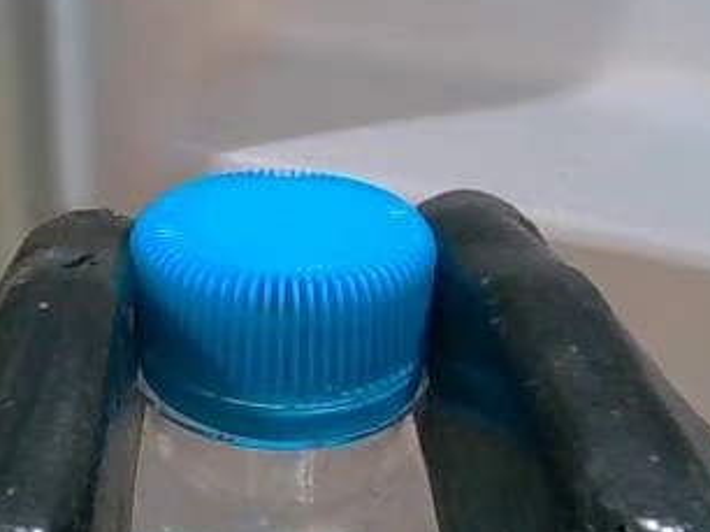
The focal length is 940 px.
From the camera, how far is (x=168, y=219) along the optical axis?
0.088m

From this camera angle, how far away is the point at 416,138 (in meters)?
0.254

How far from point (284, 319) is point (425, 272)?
14 mm

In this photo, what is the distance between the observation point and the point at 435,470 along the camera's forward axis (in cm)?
9.3

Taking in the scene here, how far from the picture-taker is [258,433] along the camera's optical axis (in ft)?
0.272

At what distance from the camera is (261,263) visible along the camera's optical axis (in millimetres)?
80

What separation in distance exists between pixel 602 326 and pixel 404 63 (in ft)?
0.700

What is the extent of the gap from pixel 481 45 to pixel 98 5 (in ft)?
0.404

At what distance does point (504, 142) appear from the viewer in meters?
0.258

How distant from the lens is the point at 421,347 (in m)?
0.088

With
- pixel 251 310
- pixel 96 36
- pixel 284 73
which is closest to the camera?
pixel 251 310

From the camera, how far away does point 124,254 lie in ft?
0.274

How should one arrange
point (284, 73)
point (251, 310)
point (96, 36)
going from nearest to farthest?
point (251, 310), point (96, 36), point (284, 73)

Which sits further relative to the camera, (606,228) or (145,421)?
(606,228)

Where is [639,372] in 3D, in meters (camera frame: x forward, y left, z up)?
(0.070, -0.020, -0.007)

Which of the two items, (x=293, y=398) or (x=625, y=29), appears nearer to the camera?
(x=293, y=398)

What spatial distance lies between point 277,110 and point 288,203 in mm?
167

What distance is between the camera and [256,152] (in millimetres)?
241

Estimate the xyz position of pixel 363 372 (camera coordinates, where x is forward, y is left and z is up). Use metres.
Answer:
(0.083, 0.000, -0.009)

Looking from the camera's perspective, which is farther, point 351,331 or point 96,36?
point 96,36

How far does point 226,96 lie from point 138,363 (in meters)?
0.181

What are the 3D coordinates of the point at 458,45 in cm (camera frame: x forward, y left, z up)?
(27.9, -3.0, 6.6)

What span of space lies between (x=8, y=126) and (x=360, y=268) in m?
0.335
